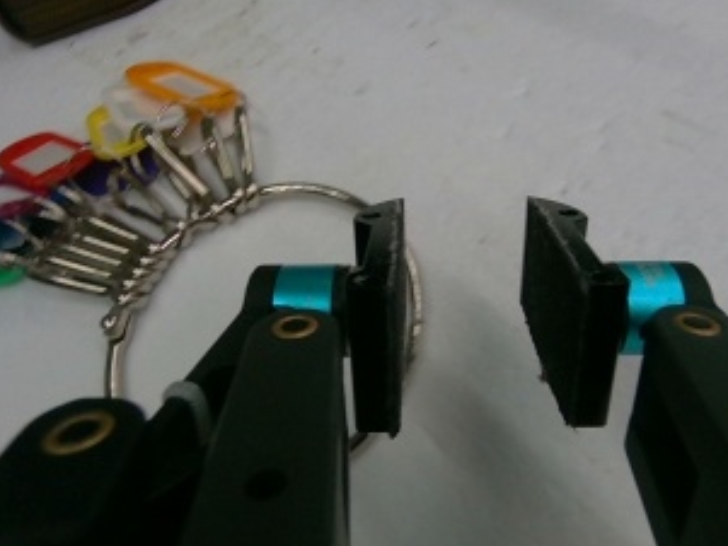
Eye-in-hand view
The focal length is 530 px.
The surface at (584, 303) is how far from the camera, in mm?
76

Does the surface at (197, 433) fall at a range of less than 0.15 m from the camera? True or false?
True

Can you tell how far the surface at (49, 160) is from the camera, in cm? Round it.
18

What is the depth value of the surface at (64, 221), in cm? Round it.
17

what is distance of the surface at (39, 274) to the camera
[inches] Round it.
7

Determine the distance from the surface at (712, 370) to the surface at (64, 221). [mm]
178

